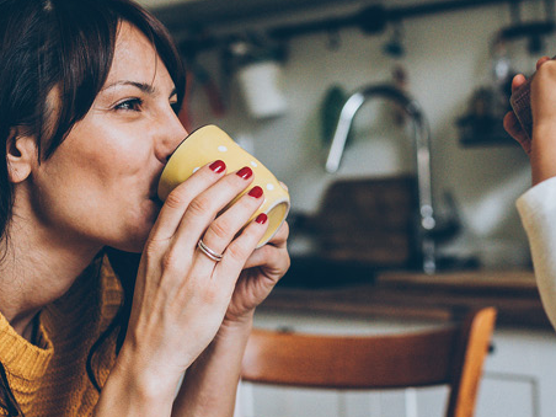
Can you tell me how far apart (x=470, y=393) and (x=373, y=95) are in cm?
128

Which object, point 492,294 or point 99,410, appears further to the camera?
point 492,294

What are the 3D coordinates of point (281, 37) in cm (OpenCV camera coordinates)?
(1, -53, 265)

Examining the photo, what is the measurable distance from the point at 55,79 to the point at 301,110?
184cm

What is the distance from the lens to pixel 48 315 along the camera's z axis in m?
1.09

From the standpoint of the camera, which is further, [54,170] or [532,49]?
[532,49]

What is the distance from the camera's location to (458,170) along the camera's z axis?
90.4 inches

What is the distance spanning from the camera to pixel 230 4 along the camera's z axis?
8.48ft

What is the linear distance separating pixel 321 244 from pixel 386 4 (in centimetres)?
72

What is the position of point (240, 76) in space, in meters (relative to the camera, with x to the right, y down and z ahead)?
(-0.11, -0.40, 2.63)

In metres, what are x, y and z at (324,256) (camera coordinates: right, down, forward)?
(0.13, 0.14, 2.49)

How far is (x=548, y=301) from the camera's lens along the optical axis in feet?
1.96

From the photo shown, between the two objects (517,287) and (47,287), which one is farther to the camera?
(517,287)

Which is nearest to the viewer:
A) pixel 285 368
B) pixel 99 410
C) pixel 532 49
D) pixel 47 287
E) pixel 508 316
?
pixel 99 410

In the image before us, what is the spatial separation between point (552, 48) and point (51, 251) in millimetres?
1520

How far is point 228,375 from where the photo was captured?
103cm

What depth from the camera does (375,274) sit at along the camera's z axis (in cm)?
220

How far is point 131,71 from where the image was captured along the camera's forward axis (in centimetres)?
88

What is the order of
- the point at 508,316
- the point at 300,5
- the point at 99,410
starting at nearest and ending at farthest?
1. the point at 99,410
2. the point at 508,316
3. the point at 300,5

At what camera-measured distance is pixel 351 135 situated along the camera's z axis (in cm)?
249

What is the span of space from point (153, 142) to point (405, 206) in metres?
1.53

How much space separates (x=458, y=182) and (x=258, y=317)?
2.14 ft

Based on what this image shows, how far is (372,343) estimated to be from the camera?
1238 mm
